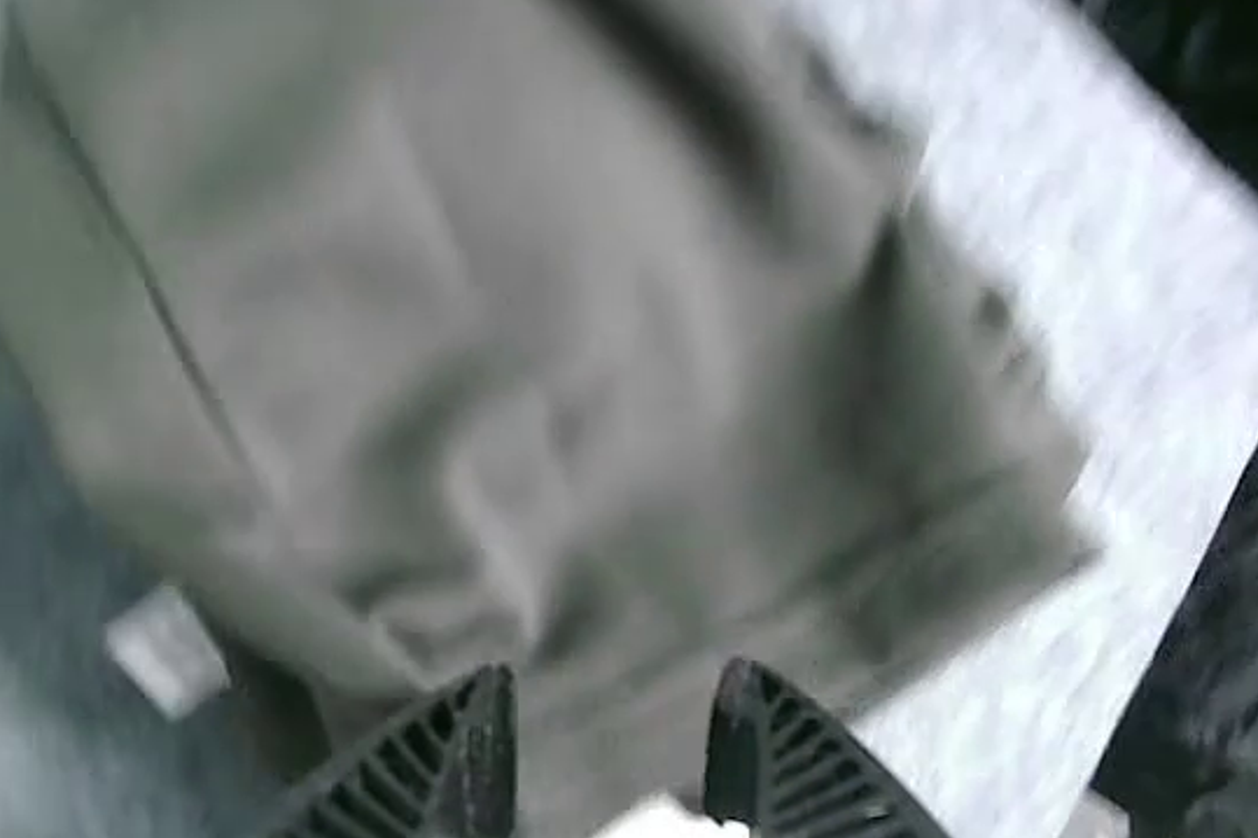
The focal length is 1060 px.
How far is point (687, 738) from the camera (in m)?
0.194
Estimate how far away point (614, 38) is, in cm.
20.7
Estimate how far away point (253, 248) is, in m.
0.176
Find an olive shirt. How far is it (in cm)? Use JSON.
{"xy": [516, 302], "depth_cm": 19.8}
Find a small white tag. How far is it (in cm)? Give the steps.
Location: (164, 647)
Edges: (133, 606), (199, 705)
Span in the image = sqrt((199 - 133)^2 + (705 - 606)^2) = 119 px
Real span ≈ 2.0 cm
Distance = focal length * real span / span in the image = 1060 * 2.0 / 119 = 17.8 cm
